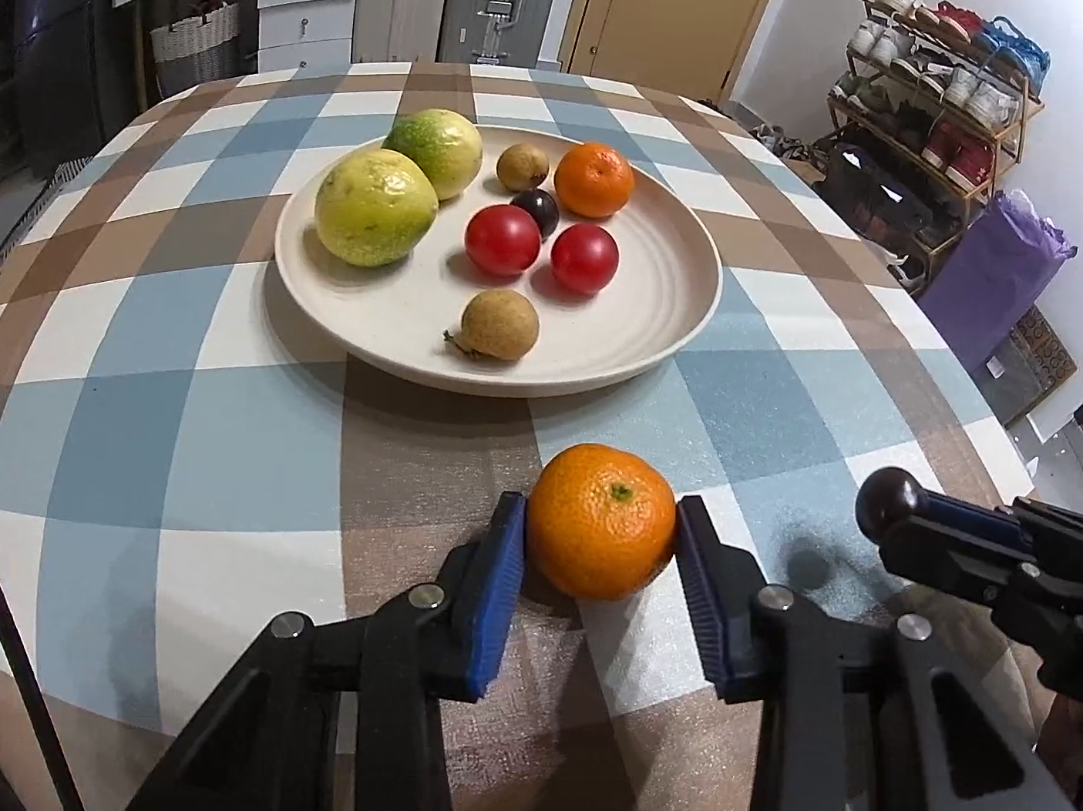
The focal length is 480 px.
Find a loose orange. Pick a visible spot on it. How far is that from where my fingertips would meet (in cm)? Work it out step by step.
Where the fingertips would meet: at (600, 506), depth ≈ 13.1 cm
Loose orange: at (601, 519), depth ≈ 10.6 cm
Forward = object depth - fingertip depth = 10.6 - 13.1 = -2.5 cm
Right of the fingertips ≈ 0.0 cm
Down from the fingertips ≈ -0.3 cm
Total distance = √(forward² + right² + down²) = √((-2.5)² + 0.0² + (-0.3)²) = 2.5 cm
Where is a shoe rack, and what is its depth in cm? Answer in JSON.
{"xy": [938, 92], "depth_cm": 90.5}
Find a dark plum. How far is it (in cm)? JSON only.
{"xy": [537, 209], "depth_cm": 20.2}
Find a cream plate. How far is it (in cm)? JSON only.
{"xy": [653, 333], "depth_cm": 19.4}
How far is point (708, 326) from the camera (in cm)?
22.0
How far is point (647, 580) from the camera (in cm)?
11.1
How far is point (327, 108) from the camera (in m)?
0.29
